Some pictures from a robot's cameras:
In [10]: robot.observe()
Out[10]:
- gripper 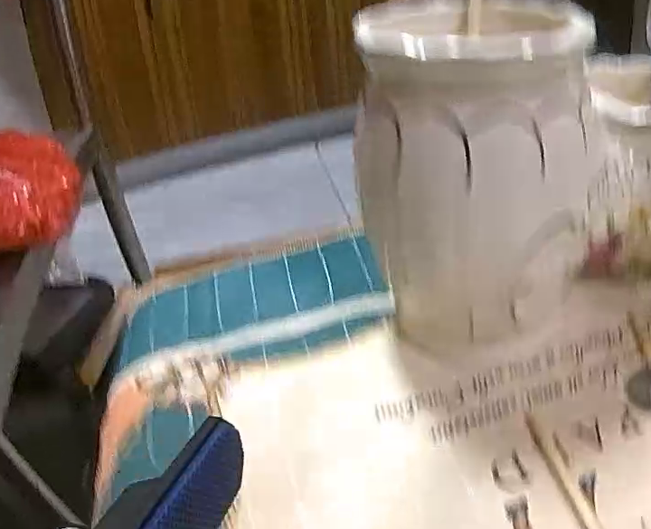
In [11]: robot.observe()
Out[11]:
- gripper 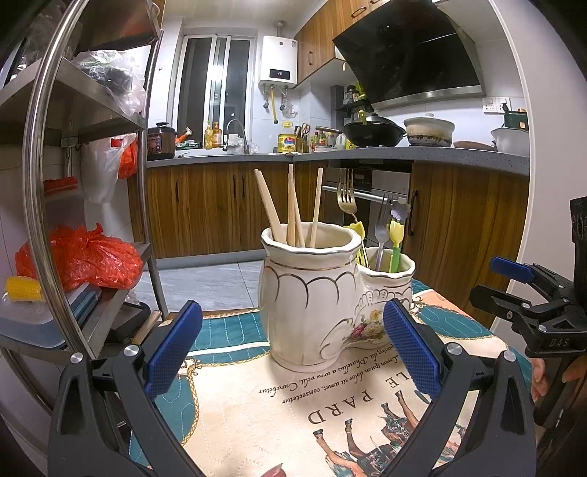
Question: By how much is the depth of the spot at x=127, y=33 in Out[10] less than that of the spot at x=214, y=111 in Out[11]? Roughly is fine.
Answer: 18 inches.

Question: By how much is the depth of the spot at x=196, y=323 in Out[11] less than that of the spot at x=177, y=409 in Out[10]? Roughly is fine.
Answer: 5 inches.

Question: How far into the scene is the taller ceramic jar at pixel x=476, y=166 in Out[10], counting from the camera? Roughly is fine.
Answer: ~6 inches.

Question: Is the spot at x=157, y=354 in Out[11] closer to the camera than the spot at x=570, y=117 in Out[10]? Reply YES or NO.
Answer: YES.

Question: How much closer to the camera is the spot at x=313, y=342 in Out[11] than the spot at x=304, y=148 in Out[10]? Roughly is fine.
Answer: 59 inches.

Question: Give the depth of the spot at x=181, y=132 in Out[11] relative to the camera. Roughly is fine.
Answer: ~71 inches.

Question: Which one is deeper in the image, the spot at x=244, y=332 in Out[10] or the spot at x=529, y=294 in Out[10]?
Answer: The spot at x=244, y=332 in Out[10].

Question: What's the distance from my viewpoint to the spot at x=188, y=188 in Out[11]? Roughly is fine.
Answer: ~55 inches.

